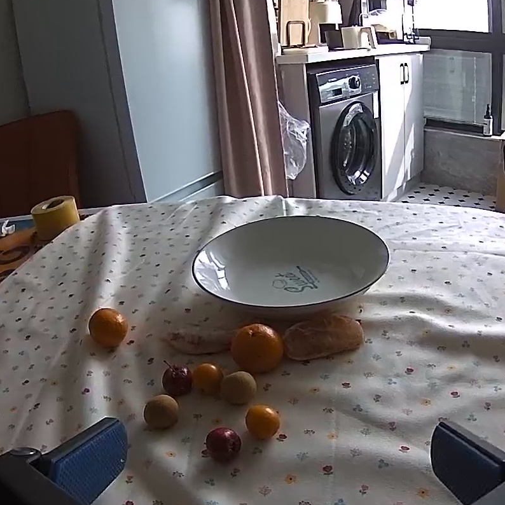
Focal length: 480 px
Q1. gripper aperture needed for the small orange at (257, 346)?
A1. 4.4 cm

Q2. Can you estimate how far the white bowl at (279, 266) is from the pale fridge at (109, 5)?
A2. 93.5 cm

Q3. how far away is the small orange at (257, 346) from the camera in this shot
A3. 39.0 cm

